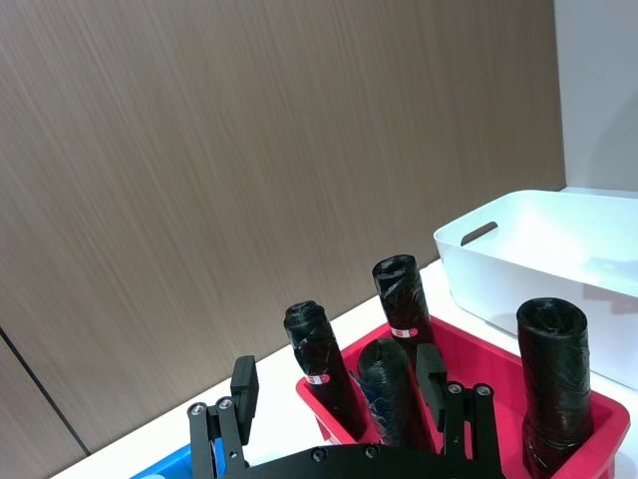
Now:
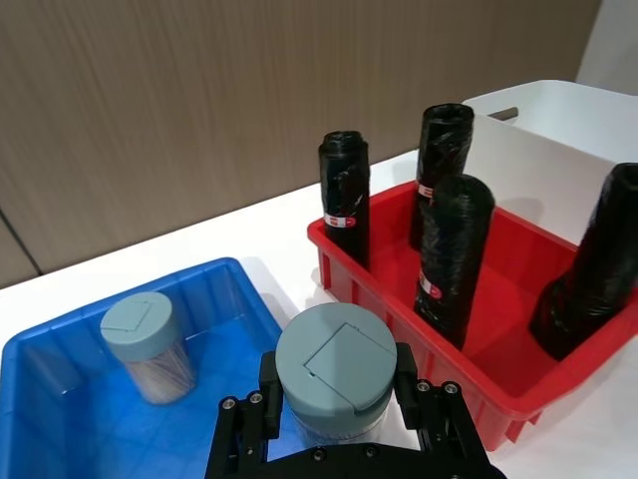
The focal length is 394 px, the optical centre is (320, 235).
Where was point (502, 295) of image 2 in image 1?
[497, 426]
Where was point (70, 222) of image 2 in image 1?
[108, 402]
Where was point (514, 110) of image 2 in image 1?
[492, 224]
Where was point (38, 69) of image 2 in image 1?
[78, 288]
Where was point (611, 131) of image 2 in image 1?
[588, 228]
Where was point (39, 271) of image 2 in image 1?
[87, 452]
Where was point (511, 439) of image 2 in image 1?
out of view
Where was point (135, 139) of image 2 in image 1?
[155, 322]
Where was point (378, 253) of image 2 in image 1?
hidden
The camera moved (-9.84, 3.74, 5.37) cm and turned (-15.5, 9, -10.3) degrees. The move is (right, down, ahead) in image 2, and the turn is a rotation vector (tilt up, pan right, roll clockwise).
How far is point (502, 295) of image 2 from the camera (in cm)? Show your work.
Match in image 1: (497, 426)
Lens distortion: small
Without the rotation = (497, 426) rotated by (15.5, -9, 10.3) degrees = (392, 321)
Parallax in x = 392 − 502 = -110 px
Pixels from centre = 392 − 320 = 72 px
Depth = (focal length × move right − pixels from centre × move ahead) ÷ parallax = (394 × (-9.84) − 72 × 5.37) ÷ (-110) = (-3876.96 − 386.64) ÷ (-110) = -4263.6 ÷ (-110) = 38.8 cm
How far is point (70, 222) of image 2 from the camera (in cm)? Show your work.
Match in image 1: (108, 402)
Lens distortion: small
Without the rotation = (108, 402) rotated by (15.5, -9, 10.3) degrees = (19, 251)
Parallax in x = 19 − 70 = -51 px
Pixels from centre = 19 − 320 = -301 px
Depth = (focal length × move right − pixels from centre × move ahead) ÷ parallax = (394 × (-9.84) − (-301) × 5.37) ÷ (-51) = (-3876.96 − (-1616.37)) ÷ (-51) = -2260.59 ÷ (-51) = 44.3 cm
